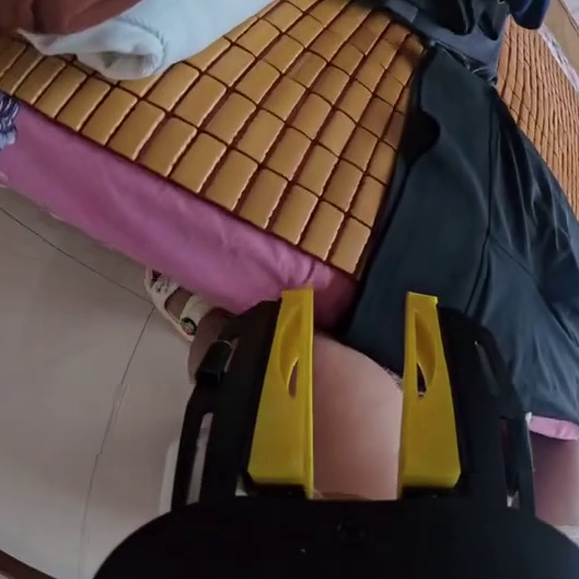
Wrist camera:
### What's the as-the-crow-flies distance from the bamboo mat at (x=271, y=126) to the point at (x=362, y=507) (mm)? Answer in JSON.
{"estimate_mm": 232}

### Which is closer to the camera if you compare the point at (x=556, y=68) and the bamboo mat at (x=271, y=126)? Answer in JSON.
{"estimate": "bamboo mat at (x=271, y=126)"}

### distance camera the black long pants at (x=500, y=234)
In mm, please. Answer in JSON.
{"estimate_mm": 276}

### Distance of the point at (x=242, y=160) relative to the black long pants at (x=500, y=234) (mm)? Answer in JSON.
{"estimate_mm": 271}

### Find the distance between the point at (x=418, y=444) and the point at (x=134, y=447). In mm, please. Answer in JSON.
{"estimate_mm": 772}

### The point at (x=362, y=507) or the point at (x=242, y=160), farther from camera? Answer in JSON.
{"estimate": "point at (x=242, y=160)"}

